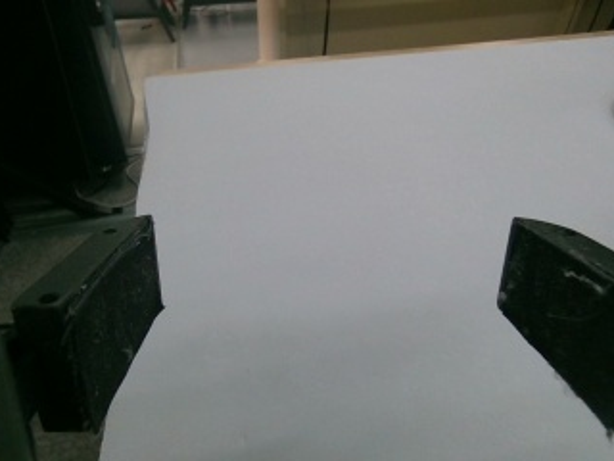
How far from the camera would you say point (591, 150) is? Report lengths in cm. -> approx. 27.8 cm
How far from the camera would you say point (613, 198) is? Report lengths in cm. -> approx. 23.7 cm
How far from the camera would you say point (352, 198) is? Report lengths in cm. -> approx. 23.9 cm
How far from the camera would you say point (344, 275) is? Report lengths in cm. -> approx. 19.3 cm
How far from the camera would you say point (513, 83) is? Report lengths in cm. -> approx. 36.9 cm
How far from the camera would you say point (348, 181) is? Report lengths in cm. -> approx. 25.3 cm
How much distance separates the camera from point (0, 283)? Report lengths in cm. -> approx. 115.4 cm
